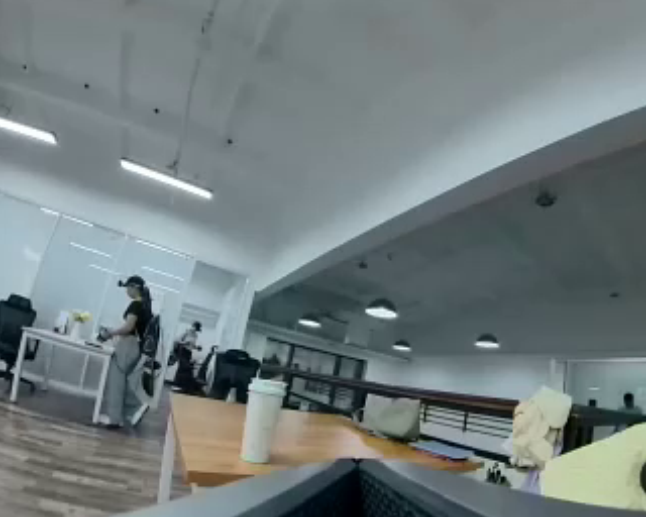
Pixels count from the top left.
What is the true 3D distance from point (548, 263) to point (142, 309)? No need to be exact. about 5.57 m
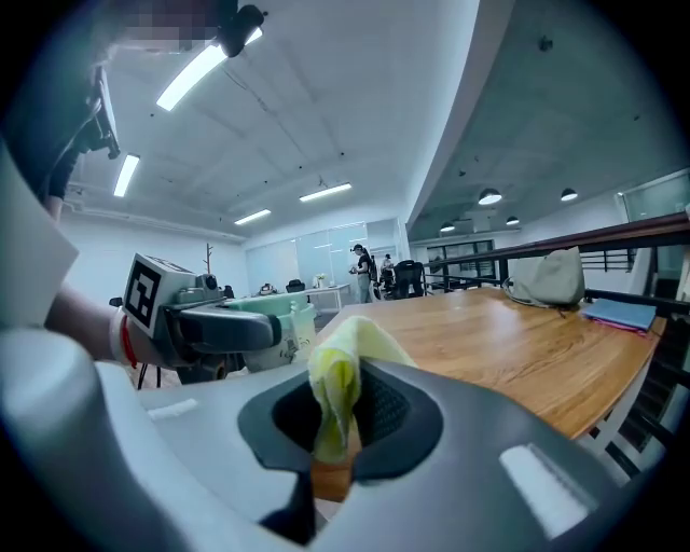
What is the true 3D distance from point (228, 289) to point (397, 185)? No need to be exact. about 5.69 m
